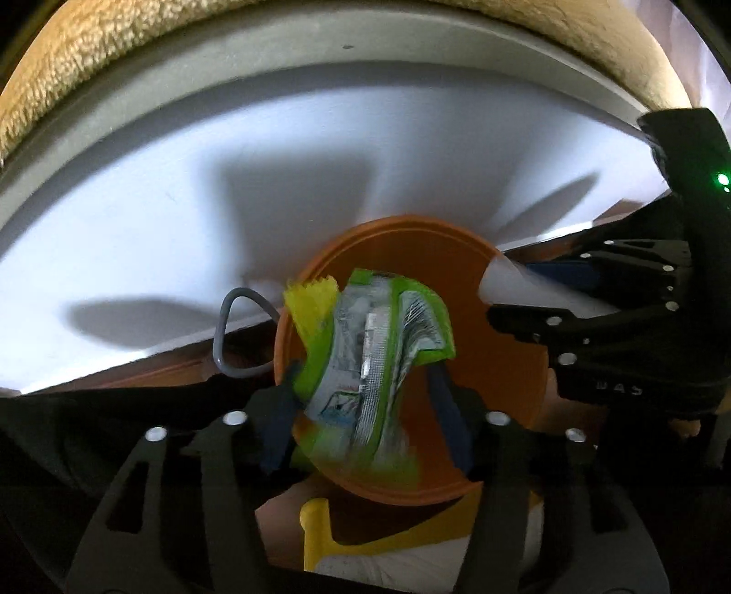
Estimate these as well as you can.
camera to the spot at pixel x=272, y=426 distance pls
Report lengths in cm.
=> Roughly 8.9 centimetres
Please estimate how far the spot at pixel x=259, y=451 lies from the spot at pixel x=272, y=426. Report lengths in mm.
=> Roughly 13 millimetres
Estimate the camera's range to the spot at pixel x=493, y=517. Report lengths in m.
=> Roughly 0.045 metres
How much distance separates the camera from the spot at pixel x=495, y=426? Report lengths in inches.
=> Roughly 3.1 inches
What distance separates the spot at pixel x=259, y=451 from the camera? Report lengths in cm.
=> Roughly 7.6 centimetres
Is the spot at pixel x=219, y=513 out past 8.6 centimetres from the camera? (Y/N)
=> N
